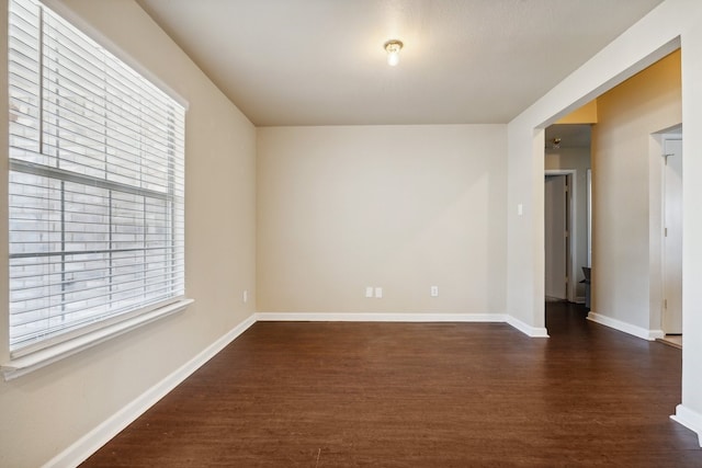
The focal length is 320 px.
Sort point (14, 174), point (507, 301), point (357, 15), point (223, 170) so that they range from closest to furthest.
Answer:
point (14, 174) < point (357, 15) < point (223, 170) < point (507, 301)

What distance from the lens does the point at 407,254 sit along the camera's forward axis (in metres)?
3.98

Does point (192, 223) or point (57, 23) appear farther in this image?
point (192, 223)

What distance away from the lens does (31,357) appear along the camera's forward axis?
126 cm

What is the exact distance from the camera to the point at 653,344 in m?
3.12

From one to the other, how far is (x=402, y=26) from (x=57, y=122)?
6.40 ft

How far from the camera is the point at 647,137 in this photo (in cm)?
332

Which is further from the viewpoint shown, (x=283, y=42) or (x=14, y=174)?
(x=283, y=42)

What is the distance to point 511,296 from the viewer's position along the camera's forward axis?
3.81 metres

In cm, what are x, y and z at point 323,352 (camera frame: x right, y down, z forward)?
(-26, 108, 291)

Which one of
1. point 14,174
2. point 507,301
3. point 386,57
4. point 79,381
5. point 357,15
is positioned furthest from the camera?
point 507,301

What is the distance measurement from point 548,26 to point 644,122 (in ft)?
7.26

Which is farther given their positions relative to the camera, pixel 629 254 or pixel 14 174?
pixel 629 254

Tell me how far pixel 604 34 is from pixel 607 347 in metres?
2.68

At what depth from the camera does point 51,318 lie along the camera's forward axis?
4.51 ft

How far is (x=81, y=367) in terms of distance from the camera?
1.51 metres

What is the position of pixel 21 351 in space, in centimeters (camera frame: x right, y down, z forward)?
(-127, 45, 123)

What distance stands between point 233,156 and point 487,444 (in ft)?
10.4

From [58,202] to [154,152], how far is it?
762 mm

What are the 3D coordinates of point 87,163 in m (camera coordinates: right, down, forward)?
(-1.29, -0.34, 1.56)

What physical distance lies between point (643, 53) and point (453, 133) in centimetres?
206

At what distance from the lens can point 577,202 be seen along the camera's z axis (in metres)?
5.02

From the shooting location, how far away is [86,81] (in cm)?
155
